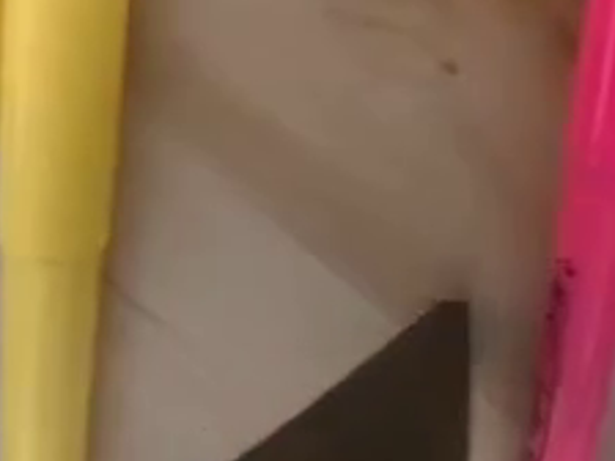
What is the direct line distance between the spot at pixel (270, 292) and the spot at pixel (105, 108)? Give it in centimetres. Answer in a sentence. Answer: The direct distance between the spot at pixel (270, 292) and the spot at pixel (105, 108) works out to 3.1 centimeters.
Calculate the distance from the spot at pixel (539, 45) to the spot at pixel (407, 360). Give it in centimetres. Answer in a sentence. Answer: The estimated distance from the spot at pixel (407, 360) to the spot at pixel (539, 45) is 3.7 centimeters.
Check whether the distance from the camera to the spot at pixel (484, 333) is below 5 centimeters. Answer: No.
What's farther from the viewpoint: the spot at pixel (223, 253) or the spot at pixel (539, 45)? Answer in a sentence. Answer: Between the spot at pixel (223, 253) and the spot at pixel (539, 45), the object deeper in the scene is the spot at pixel (223, 253).
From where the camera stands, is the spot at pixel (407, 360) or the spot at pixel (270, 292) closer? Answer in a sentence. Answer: Of the spot at pixel (407, 360) and the spot at pixel (270, 292), the lower depth value goes to the spot at pixel (407, 360).
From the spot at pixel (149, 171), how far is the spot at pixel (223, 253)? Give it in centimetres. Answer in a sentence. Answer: Measured in 3D, the distance from the spot at pixel (149, 171) to the spot at pixel (223, 253) is 1.3 centimeters.
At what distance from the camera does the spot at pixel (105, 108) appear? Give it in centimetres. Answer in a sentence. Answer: From the viewpoint of this photo, the spot at pixel (105, 108) is 9.8 centimeters away.
